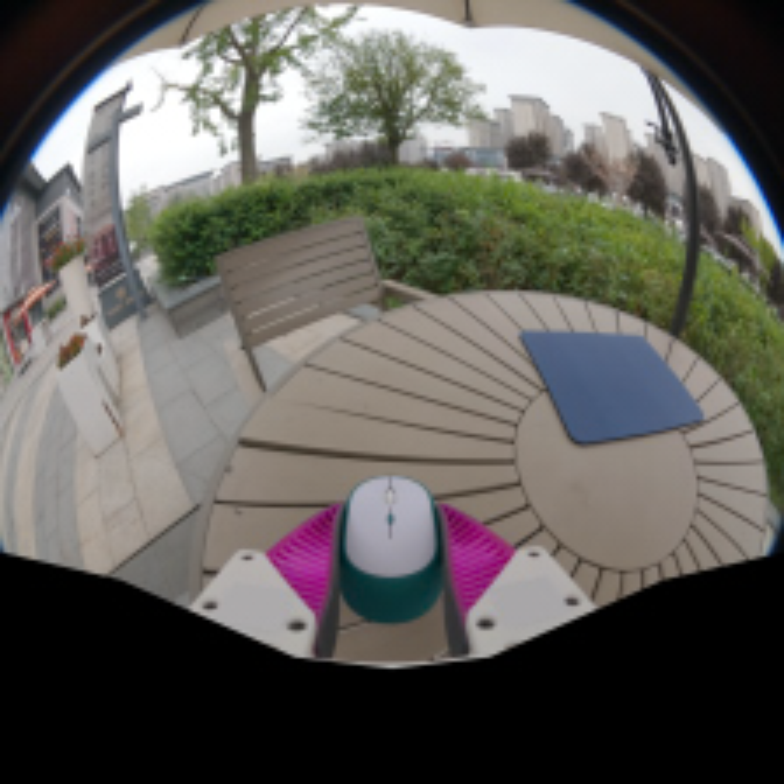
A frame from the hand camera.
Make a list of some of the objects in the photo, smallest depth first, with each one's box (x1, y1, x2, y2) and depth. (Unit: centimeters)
blue mouse pad: [522, 332, 704, 444]; 30.0 cm
brown slatted chair: [217, 217, 434, 388]; 77.3 cm

